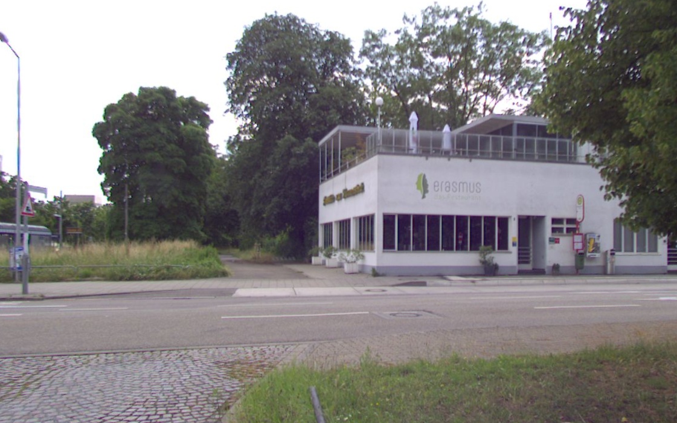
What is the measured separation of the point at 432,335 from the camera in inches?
421

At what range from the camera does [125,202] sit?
6844 cm

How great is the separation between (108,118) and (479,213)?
5408 cm

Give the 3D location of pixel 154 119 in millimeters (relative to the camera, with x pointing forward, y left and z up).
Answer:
(68760, 20378, 9874)

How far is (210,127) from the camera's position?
74980mm

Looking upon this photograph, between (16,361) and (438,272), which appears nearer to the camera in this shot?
(16,361)

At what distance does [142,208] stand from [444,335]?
6350 cm

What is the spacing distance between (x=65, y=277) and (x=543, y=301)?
18016 mm

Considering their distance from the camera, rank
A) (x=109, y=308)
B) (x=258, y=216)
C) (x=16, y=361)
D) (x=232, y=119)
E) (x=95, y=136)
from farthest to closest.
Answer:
1. (x=95, y=136)
2. (x=232, y=119)
3. (x=258, y=216)
4. (x=109, y=308)
5. (x=16, y=361)

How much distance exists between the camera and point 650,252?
27718 mm

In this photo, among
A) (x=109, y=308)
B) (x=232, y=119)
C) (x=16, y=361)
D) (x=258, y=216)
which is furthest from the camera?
(x=232, y=119)

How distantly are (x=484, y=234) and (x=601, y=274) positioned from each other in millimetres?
6039

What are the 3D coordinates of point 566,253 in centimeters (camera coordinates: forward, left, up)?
(2647, -1026, -183)

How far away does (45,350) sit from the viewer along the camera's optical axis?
9.55 meters

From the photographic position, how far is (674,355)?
23.3ft

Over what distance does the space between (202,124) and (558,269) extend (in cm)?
5541

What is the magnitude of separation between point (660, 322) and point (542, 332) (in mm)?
3955

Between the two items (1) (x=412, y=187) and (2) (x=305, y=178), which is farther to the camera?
(2) (x=305, y=178)

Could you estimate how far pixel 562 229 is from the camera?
26813 mm

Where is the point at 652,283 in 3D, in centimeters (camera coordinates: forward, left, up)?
(2555, -1378, -305)

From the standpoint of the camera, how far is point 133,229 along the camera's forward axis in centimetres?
6803

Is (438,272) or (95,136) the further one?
(95,136)

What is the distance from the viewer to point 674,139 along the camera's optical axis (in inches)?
207
